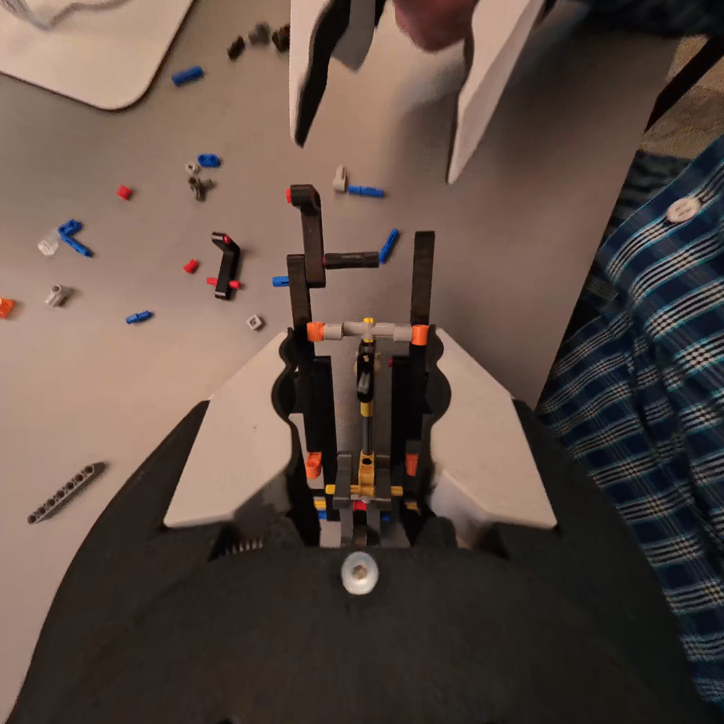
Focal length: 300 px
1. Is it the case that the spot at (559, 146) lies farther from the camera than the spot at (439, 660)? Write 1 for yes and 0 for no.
1
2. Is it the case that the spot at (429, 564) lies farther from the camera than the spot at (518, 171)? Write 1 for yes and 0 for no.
0
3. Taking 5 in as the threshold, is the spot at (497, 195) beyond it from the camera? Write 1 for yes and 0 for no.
1
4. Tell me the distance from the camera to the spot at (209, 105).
I'd say 9.1 in.
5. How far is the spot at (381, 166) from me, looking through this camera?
Close to 8.6 in.
